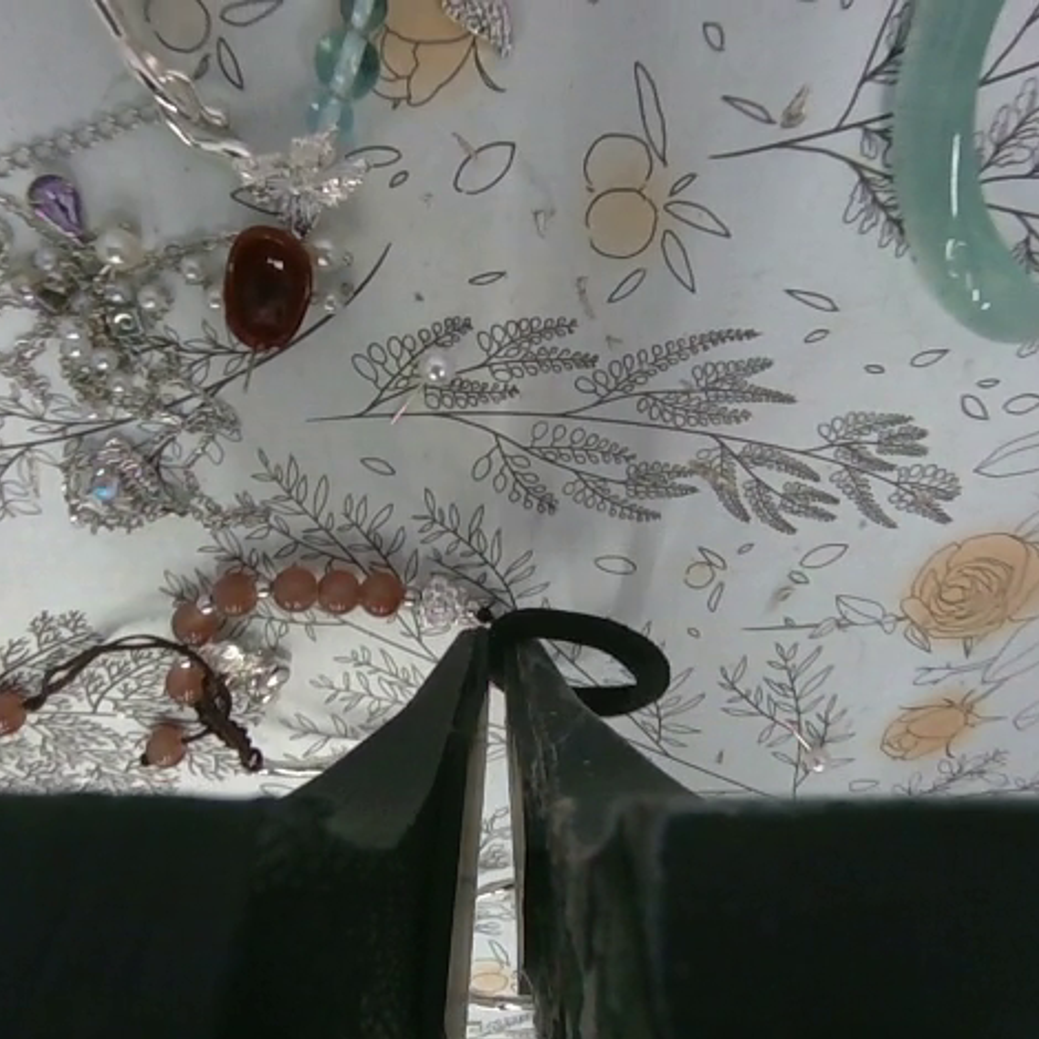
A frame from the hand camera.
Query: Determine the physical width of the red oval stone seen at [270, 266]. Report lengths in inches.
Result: 0.5 inches
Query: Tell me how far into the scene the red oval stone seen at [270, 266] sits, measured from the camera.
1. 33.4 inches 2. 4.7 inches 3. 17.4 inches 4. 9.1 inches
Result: 2.
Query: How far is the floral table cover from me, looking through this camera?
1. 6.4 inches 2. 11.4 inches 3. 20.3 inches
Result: 1.
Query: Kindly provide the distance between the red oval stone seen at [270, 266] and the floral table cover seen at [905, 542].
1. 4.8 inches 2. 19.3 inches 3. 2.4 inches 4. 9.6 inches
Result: 1.
